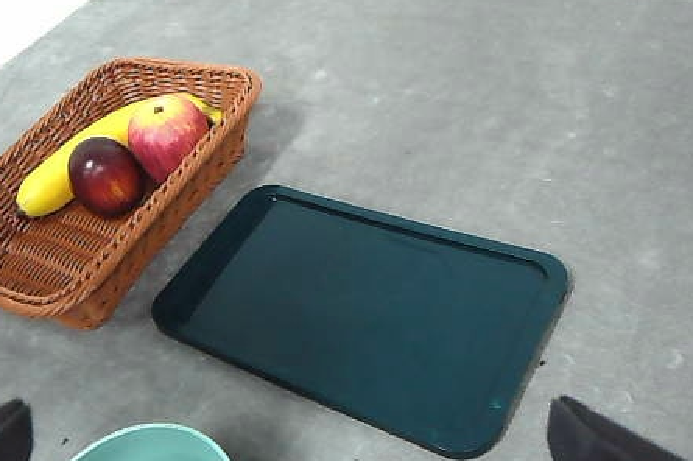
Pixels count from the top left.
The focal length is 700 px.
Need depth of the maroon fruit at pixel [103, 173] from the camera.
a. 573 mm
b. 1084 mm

a

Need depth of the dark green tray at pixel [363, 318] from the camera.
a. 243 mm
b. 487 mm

b

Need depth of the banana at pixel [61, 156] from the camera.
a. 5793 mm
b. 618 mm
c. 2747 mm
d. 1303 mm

b

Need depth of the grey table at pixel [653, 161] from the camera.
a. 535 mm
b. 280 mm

a

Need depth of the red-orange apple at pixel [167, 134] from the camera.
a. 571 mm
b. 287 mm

a

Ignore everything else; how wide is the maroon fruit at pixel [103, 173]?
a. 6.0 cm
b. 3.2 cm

a

